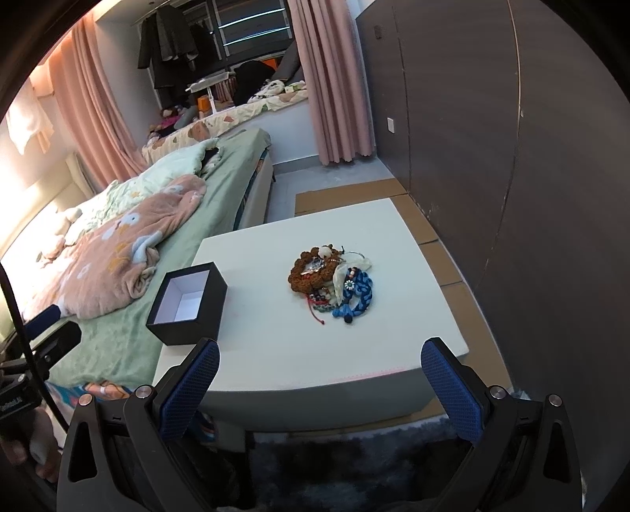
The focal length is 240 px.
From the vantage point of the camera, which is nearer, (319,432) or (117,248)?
(117,248)

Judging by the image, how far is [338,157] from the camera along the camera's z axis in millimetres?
1649

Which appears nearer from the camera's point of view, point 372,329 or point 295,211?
point 372,329

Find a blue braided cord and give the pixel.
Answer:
[358,297]

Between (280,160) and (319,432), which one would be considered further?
(280,160)

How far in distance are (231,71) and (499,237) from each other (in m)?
2.151

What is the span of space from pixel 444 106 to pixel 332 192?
36.24 inches

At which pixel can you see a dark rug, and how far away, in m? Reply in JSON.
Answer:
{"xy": [354, 464], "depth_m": 0.477}

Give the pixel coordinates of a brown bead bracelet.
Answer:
(311,271)

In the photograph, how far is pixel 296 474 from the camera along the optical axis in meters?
0.475

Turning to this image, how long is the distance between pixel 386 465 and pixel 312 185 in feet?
5.217

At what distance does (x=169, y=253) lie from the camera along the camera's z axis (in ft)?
1.739

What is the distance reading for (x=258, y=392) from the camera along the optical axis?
0.260m

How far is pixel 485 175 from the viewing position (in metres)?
0.555

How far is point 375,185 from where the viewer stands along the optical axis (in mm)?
1438

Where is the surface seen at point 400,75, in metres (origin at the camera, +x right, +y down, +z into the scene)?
(0.393, -0.950, 0.839)

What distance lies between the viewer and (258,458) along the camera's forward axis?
0.520m

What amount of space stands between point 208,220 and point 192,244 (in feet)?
0.400

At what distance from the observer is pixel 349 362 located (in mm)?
267

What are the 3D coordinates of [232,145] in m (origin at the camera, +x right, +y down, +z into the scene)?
(-0.507, -0.736, 1.225)
